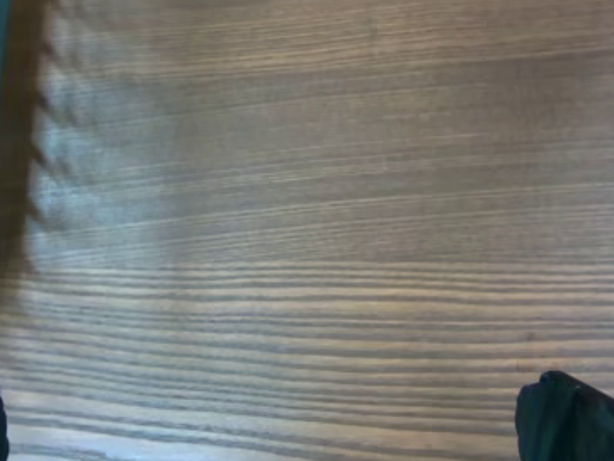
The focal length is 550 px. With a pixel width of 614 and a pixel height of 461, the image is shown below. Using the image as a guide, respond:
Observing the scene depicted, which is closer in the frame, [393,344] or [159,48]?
[393,344]

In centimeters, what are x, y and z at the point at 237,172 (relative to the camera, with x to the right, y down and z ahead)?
(-4.4, -3.6, 34.1)

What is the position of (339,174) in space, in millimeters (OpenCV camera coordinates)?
(19, -34, 337)

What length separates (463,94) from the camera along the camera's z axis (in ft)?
1.105

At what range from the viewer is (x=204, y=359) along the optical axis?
331 mm

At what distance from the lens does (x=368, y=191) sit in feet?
1.098

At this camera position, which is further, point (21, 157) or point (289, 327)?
point (21, 157)

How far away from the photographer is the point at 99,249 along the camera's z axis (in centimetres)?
34.2

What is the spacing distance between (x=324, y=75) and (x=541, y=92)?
0.427ft

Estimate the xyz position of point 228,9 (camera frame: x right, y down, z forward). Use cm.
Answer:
(-5.2, -14.5, 35.3)

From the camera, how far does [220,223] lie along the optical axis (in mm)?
339

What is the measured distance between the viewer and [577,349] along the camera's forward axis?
0.317 metres

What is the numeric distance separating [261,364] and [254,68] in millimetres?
184

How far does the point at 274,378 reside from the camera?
0.327 m

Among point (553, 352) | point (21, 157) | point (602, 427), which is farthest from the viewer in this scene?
point (21, 157)

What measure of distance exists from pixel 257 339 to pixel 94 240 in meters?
0.121

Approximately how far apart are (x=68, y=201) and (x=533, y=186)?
0.286 metres

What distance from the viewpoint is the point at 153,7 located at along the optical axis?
1.172ft

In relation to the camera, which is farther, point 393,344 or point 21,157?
point 21,157

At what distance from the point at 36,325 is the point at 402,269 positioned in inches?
9.03

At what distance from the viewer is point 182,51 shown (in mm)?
353

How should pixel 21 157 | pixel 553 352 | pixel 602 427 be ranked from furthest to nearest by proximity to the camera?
pixel 21 157 > pixel 553 352 > pixel 602 427

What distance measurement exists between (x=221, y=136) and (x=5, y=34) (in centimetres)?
17.0
